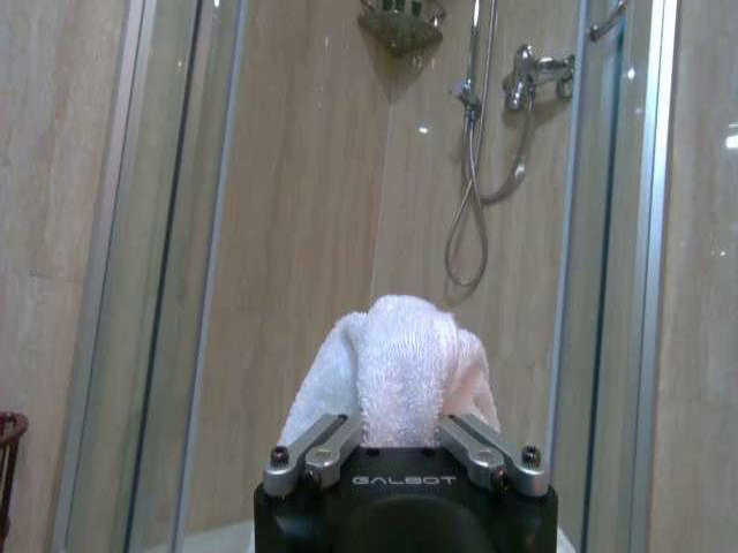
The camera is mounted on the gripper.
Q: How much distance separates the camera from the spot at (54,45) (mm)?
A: 651 mm
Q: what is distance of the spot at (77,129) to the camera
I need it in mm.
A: 659 mm
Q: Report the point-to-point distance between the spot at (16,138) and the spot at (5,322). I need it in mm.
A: 232 mm
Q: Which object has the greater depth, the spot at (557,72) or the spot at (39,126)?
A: the spot at (557,72)
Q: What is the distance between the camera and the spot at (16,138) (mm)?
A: 632 mm
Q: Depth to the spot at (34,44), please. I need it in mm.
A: 642 mm
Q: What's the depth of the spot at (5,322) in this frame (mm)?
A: 612 mm
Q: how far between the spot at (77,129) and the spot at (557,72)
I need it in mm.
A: 905 mm
